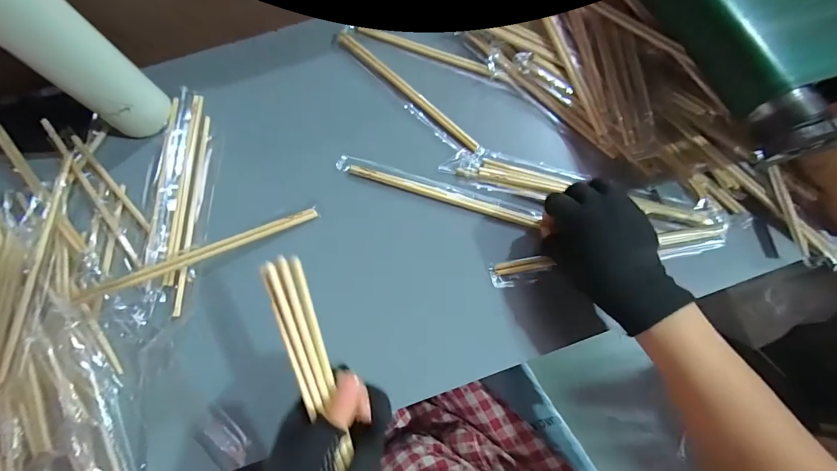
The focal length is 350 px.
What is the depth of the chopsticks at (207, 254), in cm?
37.0
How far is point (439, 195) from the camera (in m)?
0.398
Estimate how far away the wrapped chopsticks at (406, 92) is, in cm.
43.6
